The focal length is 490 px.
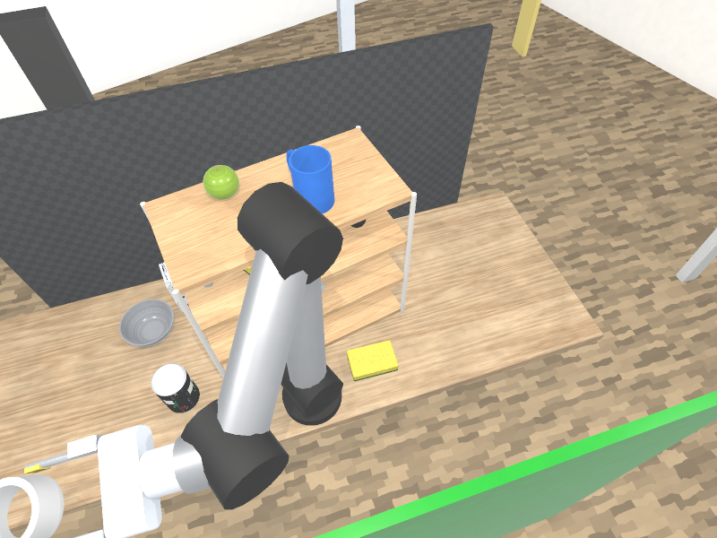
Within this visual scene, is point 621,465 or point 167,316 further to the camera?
point 167,316

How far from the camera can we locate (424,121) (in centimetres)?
151.5

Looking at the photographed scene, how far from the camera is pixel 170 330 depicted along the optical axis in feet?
3.917

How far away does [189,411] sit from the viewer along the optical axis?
1108mm

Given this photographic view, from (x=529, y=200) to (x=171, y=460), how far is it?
2.455 m

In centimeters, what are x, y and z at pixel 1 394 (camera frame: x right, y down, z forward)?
(-82.9, 29.0, 114.0)

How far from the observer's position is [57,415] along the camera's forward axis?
1.108 m

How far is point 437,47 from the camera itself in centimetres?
132.7

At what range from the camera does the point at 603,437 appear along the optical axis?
0.759 meters

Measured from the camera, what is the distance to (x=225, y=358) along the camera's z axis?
3.344 feet

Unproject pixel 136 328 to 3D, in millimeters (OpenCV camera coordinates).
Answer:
(-553, 149, 1225)

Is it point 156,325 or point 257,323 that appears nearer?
point 257,323

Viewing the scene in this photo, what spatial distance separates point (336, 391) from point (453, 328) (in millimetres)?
354

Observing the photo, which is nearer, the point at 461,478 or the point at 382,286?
the point at 382,286

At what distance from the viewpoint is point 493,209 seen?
1.450 metres

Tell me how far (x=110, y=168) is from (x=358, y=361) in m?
0.829

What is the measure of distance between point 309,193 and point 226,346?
0.402m
